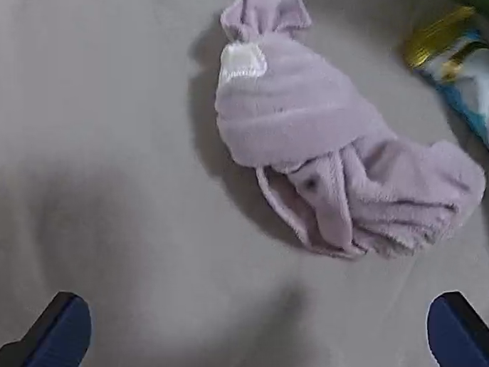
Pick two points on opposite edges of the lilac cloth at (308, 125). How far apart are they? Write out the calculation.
Physical size ≈ 10.9 cm
Edge pixels: (226, 46), (430, 242)
Size in the image = √((430 − 226)² + (242 − 46)²) = 283 px
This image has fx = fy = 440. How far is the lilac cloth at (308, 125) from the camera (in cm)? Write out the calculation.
Depth = focal length × physical size / size in the image = 440 × 10.9 / 283 = 16.9 cm
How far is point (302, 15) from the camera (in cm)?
16.2
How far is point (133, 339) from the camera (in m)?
0.16
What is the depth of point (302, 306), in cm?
16.0
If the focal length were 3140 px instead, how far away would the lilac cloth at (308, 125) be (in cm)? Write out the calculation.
Depth = focal length × physical size / size in the image = 3140 × 10.9 / 283 = 120.9 cm
